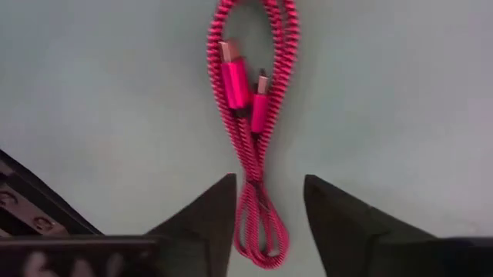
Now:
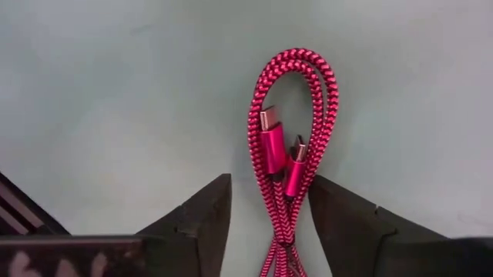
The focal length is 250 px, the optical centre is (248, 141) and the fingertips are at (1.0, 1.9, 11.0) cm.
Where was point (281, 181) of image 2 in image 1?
[245, 118]
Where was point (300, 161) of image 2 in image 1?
[261, 94]
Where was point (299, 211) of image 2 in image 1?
[266, 149]
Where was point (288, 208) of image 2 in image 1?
[255, 144]
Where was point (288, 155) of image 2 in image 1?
[251, 91]
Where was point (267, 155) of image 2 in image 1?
[228, 89]
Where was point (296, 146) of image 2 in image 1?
[258, 79]
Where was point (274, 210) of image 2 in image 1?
[241, 148]
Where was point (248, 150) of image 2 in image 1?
[210, 85]
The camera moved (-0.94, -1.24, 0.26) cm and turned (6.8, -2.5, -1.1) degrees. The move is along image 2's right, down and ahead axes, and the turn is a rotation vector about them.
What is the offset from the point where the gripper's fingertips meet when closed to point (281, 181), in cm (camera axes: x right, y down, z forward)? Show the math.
Match in image 1: (245, 118)
Lens distortion: small
Without the rotation = (245, 118) rotated by (-6.8, 2.5, 1.1) degrees = (256, 148)
Parallax in y = 148 − 181 = -33 px
Pixels from centre = 148 − 141 = 7 px
Depth = (focal length × move down − pixels from centre × move ahead) ÷ parallax = (250 × (-1.24) − 7 × 0.26) ÷ (-33) = (-310 − 1.82) ÷ (-33) = -311.82 ÷ (-33) = 9.4 cm
Right of the camera = (x − centre x) × depth ÷ focal length = (281 − 248) × 9.4 ÷ 250 = 1.2 cm
Down from the camera = (y − centre y) × depth ÷ focal length = (181 − 141) × 9.4 ÷ 250 = 1.5 cm
Offset = (right, down, depth) − fingertips = (1.2, 1.5, 9.4) − (1.0, 1.9, 11.0) = (0.2, -0.4, -1.6) cm
Between the fingers? yes
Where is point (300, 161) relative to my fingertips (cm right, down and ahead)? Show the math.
Match in image 1: (261, 94)
Lens distortion: small
Without the rotation = (261, 94) rotated by (-6.8, 2.5, 1.1) degrees = (272, 124)
Parallax in y = 124 − 161 = -37 px
Pixels from centre = 124 − 141 = -17 px
Depth = (focal length × move down − pixels from centre × move ahead) ÷ parallax = (250 × (-1.24) − (-17) × 0.26) ÷ (-37) = (-310 − (-4.42)) ÷ (-37) = -305.58 ÷ (-37) = 8.3 cm
Right of the camera = (x − centre x) × depth ÷ focal length = (300 − 248) × 8.3 ÷ 250 = 1.7 cm
Down from the camera = (y − centre y) × depth ÷ focal length = (161 − 141) × 8.3 ÷ 250 = 0.7 cm
Offset = (right, down, depth) − fingertips = (1.7, 0.7, 8.3) − (1.0, 1.9, 11.0) = (0.7, -1.2, -2.7) cm
Between the fingers? no
